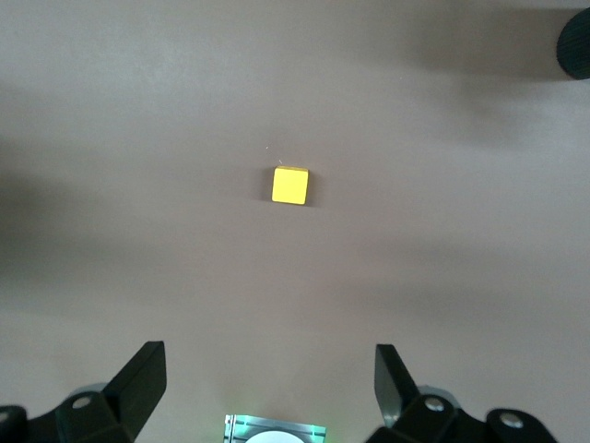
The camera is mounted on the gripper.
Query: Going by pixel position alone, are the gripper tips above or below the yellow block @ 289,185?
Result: below
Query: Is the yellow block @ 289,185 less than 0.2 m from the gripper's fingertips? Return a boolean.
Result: false
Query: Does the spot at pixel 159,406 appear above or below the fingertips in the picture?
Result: below
